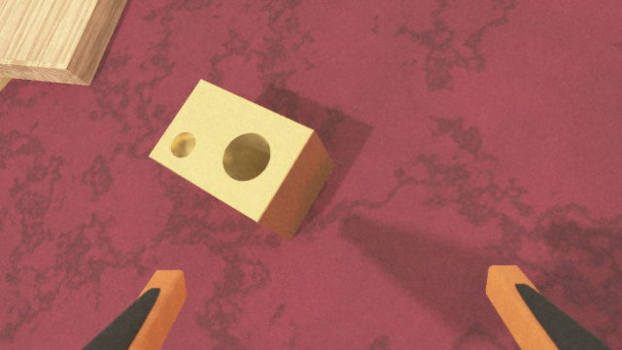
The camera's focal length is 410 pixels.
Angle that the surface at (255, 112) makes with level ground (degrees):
0°
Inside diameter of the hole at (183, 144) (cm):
1.4 centimetres
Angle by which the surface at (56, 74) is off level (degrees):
90°
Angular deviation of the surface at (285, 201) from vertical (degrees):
0°
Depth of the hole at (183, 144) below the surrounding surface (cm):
0.8 centimetres
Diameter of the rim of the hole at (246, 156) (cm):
2.5 centimetres
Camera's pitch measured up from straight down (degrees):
25°
